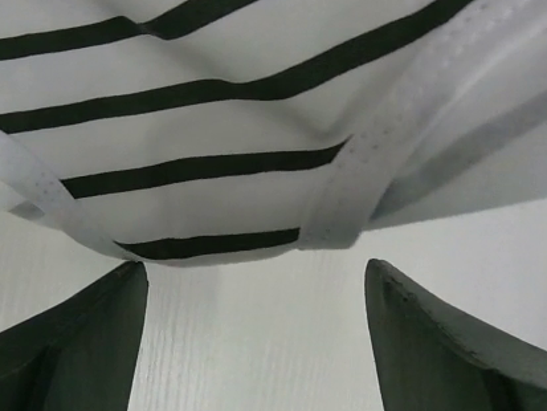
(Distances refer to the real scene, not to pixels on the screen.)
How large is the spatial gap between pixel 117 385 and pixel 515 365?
85 mm

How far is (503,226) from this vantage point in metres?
0.37

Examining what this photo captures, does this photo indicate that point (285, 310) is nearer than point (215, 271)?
No

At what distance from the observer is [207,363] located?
247mm

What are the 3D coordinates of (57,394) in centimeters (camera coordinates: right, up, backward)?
(-3.6, -3.2, -8.5)

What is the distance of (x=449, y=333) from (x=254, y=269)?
17.2 cm

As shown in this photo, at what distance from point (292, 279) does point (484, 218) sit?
16.3cm

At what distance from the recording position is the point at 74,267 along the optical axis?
21.2 cm

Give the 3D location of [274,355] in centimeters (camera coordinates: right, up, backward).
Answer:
(0.0, -7.8, -26.8)

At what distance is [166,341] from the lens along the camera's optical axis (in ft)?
0.77

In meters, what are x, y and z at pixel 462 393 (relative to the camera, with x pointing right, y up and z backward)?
(0.029, -0.029, -0.081)

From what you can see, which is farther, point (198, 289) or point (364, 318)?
point (364, 318)

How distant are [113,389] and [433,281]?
258mm

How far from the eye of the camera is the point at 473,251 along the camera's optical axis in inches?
13.99

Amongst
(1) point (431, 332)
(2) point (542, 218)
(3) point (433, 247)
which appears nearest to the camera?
(1) point (431, 332)

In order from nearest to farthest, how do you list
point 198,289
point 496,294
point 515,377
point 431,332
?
point 515,377
point 431,332
point 198,289
point 496,294

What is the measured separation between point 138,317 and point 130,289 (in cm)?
1.2

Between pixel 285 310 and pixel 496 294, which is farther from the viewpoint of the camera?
pixel 496 294

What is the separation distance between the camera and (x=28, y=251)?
202 millimetres

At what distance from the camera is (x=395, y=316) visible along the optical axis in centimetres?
11.9

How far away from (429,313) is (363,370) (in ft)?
0.70

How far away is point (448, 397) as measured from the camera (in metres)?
0.09

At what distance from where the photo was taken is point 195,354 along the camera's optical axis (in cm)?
24.3
